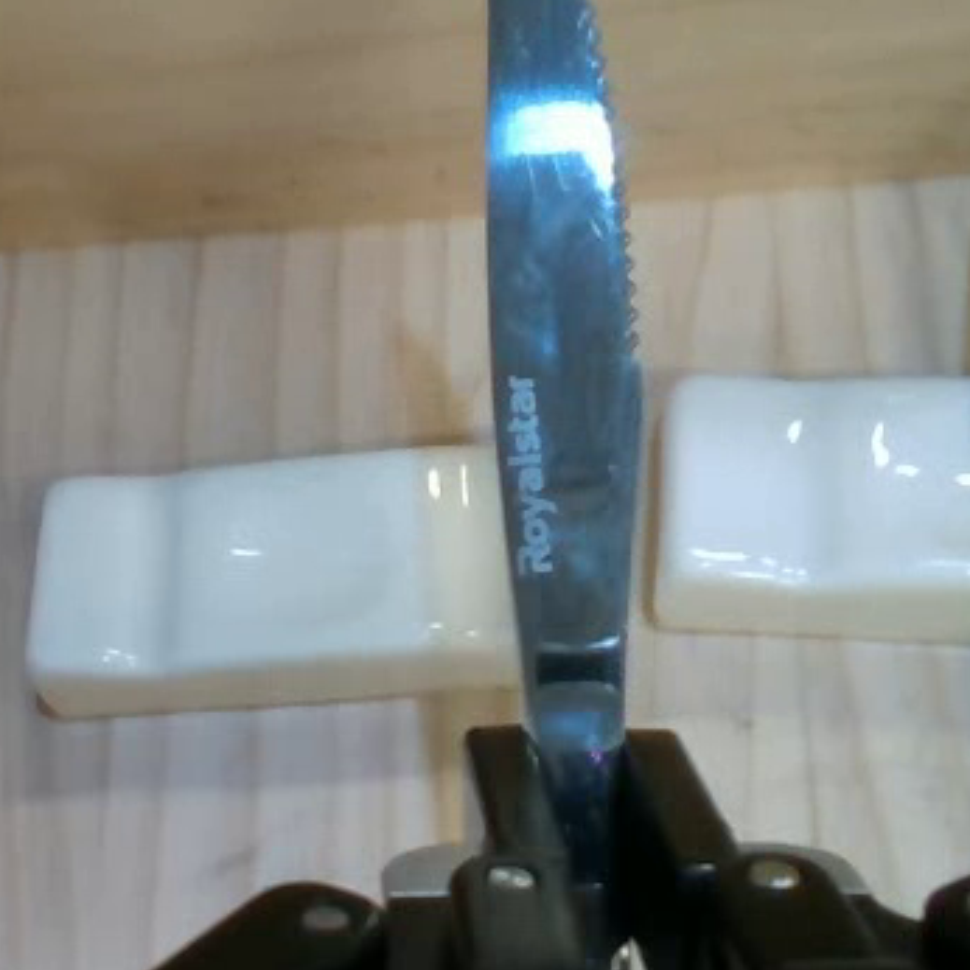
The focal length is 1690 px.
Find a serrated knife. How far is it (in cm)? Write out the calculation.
Pixel: (562, 278)
Opposite edges: (495, 374), (638, 365)
Apparent span = √((638 - 495)² + (374 - 365)²) = 143 px
Physical span ≈ 1.4 cm
Depth = focal length × physical span / apparent span = 1690 × 1.4 / 143 = 16.5 cm
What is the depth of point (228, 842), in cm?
30.1
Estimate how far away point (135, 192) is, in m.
0.333
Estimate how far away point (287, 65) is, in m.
0.296
